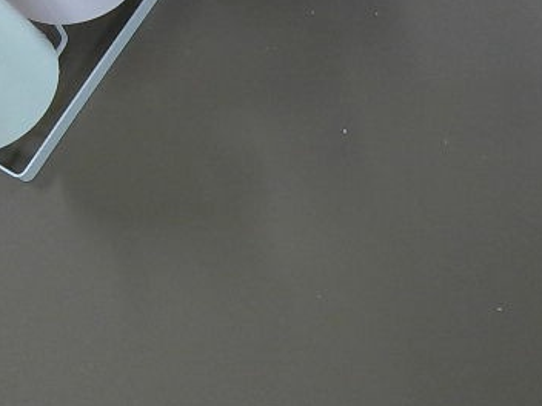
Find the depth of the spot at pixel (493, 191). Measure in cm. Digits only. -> 41.5
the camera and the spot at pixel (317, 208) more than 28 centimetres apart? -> Yes.
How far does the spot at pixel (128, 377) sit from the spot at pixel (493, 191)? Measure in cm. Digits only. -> 23.3
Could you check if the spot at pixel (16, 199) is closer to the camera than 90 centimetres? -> Yes.
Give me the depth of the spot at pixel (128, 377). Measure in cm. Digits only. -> 40.6
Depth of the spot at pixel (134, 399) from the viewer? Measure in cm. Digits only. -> 40.4
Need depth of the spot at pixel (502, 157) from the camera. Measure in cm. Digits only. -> 41.8
